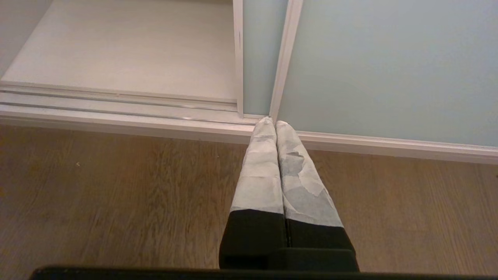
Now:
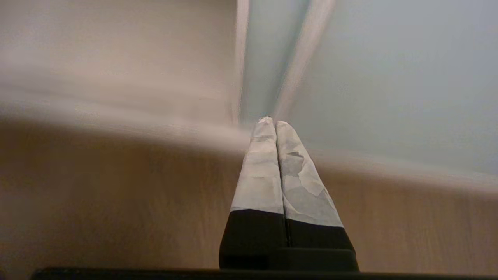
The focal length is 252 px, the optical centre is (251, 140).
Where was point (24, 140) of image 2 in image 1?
[40, 144]
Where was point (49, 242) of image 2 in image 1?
[70, 235]
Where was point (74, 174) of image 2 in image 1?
[88, 171]
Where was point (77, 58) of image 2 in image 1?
[85, 63]
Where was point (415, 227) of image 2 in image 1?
[427, 195]
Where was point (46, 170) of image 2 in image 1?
[63, 169]
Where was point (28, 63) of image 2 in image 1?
[40, 72]
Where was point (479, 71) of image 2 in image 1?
[465, 16]
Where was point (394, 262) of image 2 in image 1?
[409, 230]
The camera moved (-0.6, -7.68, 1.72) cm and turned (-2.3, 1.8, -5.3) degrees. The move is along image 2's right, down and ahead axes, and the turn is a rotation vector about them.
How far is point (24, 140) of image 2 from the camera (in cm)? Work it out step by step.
Same point in image 1: (40, 144)
Lens distortion: small
Without the rotation = (40, 144) rotated by (2.3, -1.8, 5.3) degrees = (27, 113)
Shift in y = 113 - 140 = -27 px
Pixels from centre = 113 - 140 = -27 px
Depth = (focal length × move down - pixels from centre × move ahead) / shift = (252 × (-7.68) - (-27) × 1.72) / (-27) = (-1935.36 - (-46.44)) / (-27) = -1888.92 / (-27) = 70.0 cm
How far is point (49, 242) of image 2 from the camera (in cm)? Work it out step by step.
Same point in image 1: (70, 235)
Lens distortion: small
Without the rotation = (70, 235) rotated by (2.3, -1.8, 5.3) degrees = (52, 208)
Shift in y = 208 - 242 = -34 px
Pixels from centre = 208 - 140 = 68 px
Depth = (focal length × move down - pixels from centre × move ahead) / shift = (252 × (-7.68) - 68 × 1.72) / (-34) = (-1935.36 - 116.96) / (-34) = -2052.32 / (-34) = 60.4 cm
